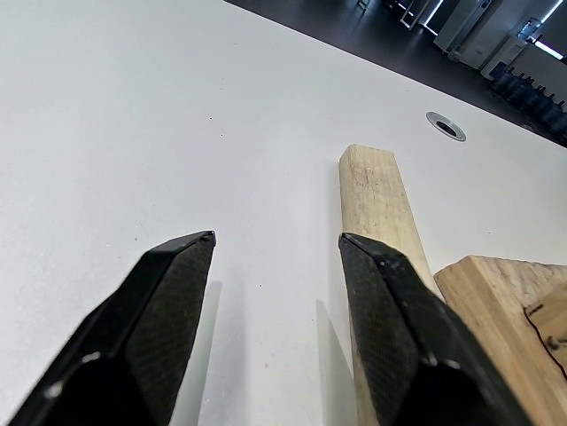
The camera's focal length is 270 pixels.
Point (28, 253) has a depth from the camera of 9.9 cm.
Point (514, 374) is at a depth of 11.3 cm.
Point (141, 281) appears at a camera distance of 6.2 cm.
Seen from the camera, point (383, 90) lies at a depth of 33.1 cm.
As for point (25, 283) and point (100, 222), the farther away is point (100, 222).
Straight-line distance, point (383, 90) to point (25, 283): 37.0 cm.
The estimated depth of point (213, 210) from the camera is 13.8 cm.
